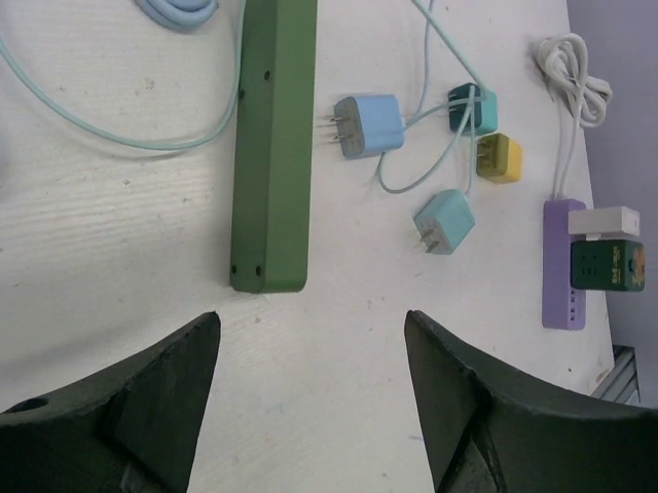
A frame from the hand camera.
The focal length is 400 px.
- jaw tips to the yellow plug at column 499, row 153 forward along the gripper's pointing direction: 251 mm
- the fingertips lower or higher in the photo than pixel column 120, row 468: Higher
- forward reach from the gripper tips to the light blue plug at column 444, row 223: 159 mm
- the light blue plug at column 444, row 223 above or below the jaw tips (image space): Above
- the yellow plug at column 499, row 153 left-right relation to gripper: Right
